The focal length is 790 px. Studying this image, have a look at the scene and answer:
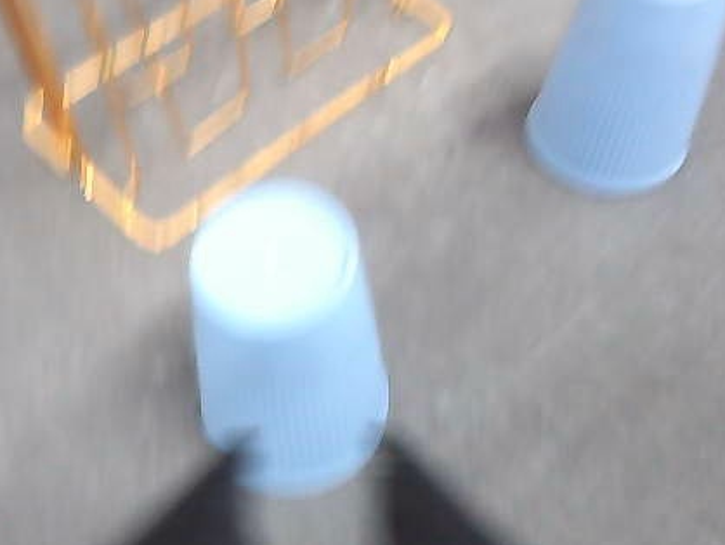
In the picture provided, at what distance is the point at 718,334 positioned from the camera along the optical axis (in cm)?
37.5

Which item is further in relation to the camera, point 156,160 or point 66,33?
point 66,33

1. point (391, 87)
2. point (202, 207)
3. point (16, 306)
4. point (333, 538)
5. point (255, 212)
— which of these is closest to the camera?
point (255, 212)

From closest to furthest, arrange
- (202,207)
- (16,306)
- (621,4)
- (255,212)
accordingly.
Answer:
(255,212)
(621,4)
(16,306)
(202,207)

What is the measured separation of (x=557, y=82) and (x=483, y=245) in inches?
3.65

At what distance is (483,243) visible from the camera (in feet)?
1.325

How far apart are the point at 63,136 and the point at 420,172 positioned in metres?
0.192

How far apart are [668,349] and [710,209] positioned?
8.9 cm

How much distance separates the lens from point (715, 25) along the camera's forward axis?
1.161 feet

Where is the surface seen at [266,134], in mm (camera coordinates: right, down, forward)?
(-55, -78, 443)

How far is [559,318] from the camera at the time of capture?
37.9cm

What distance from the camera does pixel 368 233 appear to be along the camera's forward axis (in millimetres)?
407

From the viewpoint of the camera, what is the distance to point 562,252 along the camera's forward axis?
40.0cm

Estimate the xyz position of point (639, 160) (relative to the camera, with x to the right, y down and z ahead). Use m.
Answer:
(0.138, -0.056, 0.406)

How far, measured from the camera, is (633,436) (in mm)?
346

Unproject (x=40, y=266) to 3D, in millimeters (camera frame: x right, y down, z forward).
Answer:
(-164, -3, 394)

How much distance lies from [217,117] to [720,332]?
0.284 m

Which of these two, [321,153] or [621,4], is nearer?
[621,4]

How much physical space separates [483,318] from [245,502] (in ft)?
0.953

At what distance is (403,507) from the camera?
9.7 cm

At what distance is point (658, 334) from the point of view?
375 millimetres

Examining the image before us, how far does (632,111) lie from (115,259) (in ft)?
0.866

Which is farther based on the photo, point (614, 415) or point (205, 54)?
point (205, 54)
